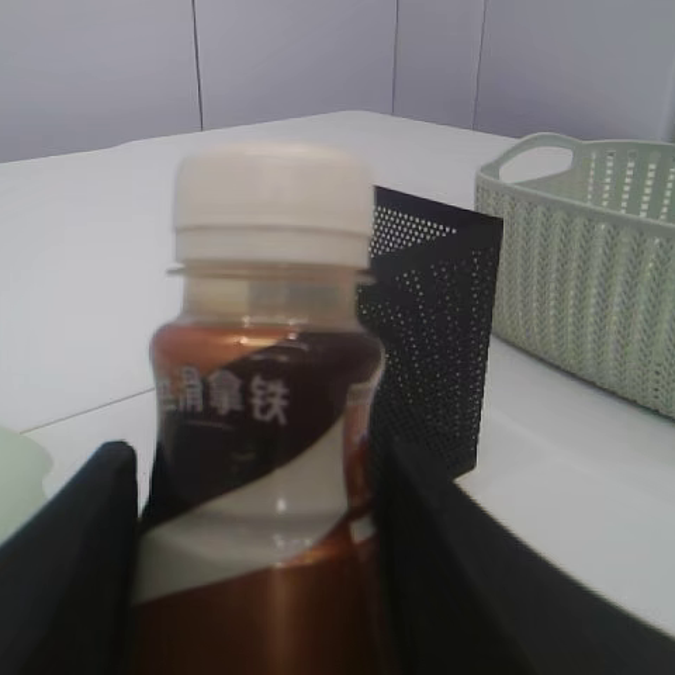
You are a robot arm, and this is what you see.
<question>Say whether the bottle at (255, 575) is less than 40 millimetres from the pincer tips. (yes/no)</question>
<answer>Yes.</answer>
